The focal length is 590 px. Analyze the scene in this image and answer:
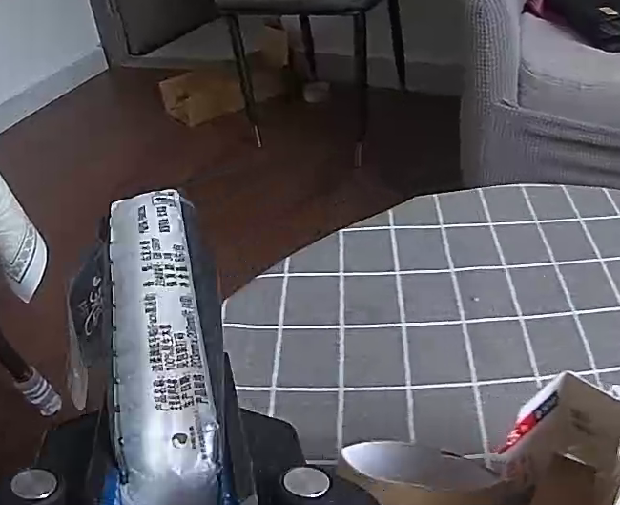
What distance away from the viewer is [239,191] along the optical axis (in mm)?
1403

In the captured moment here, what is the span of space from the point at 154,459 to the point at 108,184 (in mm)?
1521

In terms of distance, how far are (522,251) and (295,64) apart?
159.9 cm

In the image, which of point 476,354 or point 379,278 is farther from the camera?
point 379,278

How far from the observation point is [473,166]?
110.2cm

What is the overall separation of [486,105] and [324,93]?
85.5cm

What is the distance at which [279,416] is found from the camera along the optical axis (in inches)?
10.40

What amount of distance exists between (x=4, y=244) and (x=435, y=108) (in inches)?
51.81

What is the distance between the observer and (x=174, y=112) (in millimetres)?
1780

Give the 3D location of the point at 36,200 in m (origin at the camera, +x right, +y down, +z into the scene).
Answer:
(-0.737, -0.138, 1.464)

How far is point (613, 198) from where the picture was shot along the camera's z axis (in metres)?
0.37

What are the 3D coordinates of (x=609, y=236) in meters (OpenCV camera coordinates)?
(0.195, -0.007, 0.342)

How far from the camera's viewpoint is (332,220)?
1278mm

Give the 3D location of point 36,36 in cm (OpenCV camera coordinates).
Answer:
(-101.3, -82.9, 194.6)

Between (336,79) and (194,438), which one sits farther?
(336,79)

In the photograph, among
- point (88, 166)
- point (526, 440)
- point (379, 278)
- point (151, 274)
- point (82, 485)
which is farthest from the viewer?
point (88, 166)

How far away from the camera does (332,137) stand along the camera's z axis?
1.58 meters

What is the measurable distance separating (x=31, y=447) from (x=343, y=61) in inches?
56.64

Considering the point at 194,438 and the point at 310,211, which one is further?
the point at 310,211

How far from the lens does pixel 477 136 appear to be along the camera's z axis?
3.433 ft

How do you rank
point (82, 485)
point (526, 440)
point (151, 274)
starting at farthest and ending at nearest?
point (526, 440) > point (151, 274) > point (82, 485)

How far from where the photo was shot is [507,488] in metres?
0.20

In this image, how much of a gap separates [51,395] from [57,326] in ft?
0.70
